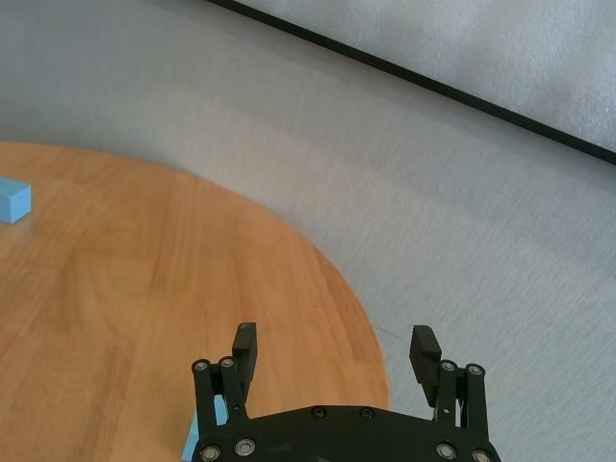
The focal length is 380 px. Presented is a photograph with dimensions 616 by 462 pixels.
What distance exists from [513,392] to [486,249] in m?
0.250

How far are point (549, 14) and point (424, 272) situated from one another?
1.111ft

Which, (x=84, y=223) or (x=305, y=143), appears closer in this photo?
(x=84, y=223)

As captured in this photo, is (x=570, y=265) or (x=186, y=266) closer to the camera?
(x=186, y=266)

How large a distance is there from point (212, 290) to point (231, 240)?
0.102 metres

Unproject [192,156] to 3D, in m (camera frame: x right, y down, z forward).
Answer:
(-0.178, -0.119, 0.585)

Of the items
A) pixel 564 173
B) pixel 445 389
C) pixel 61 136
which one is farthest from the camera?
pixel 61 136

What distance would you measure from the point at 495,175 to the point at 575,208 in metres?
0.106

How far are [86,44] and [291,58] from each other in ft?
1.059

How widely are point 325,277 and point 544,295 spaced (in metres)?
0.312

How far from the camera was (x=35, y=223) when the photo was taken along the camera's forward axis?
37.5 centimetres

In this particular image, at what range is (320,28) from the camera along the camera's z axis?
17.65 inches

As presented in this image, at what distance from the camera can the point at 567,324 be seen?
52.9cm

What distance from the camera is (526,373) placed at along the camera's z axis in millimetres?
573

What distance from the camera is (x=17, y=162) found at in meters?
0.458

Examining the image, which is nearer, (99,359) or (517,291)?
(99,359)

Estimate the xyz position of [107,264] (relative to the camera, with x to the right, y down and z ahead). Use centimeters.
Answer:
(-19.2, 3.0, 36.2)

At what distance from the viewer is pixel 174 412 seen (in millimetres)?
261

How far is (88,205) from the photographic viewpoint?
433 mm

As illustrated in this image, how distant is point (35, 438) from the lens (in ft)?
0.721

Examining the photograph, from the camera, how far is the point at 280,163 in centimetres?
55.2

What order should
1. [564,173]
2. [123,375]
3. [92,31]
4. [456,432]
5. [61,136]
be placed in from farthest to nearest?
1. [61,136]
2. [92,31]
3. [564,173]
4. [123,375]
5. [456,432]

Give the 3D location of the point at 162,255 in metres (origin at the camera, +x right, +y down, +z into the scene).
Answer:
(-0.154, 0.024, 0.400)
